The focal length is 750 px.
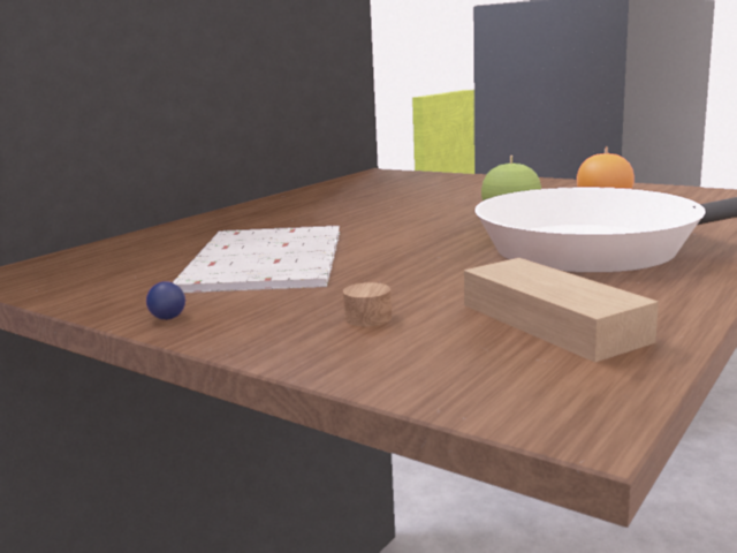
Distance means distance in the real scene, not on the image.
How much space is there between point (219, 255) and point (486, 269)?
1.089ft

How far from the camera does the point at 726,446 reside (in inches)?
80.24

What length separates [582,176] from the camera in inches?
40.20

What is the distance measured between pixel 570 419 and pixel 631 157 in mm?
1533

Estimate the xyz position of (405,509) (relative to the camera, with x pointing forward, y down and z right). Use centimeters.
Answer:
(183.2, 57.2, 9.2)

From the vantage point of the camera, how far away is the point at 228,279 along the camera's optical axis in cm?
75.2

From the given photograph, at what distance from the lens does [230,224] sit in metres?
1.04

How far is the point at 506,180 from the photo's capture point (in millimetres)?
946

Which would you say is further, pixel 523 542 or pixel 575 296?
pixel 523 542

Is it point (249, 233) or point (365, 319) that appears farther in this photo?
point (249, 233)

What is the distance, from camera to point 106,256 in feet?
2.97

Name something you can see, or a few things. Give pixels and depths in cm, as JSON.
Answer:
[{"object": "pan", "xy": [595, 218], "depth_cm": 91.5}, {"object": "book", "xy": [263, 260], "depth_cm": 81.3}, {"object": "cylinder", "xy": [367, 304], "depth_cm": 62.4}, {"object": "ball", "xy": [166, 301], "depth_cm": 65.2}]

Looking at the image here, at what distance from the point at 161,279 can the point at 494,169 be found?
0.44 m

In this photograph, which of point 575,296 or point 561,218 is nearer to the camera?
point 575,296

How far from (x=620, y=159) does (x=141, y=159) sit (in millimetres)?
652

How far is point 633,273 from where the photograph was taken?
0.73 m

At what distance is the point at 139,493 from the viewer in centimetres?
109.8

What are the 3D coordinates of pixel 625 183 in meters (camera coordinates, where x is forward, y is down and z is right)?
(1.002, -0.124, 0.345)
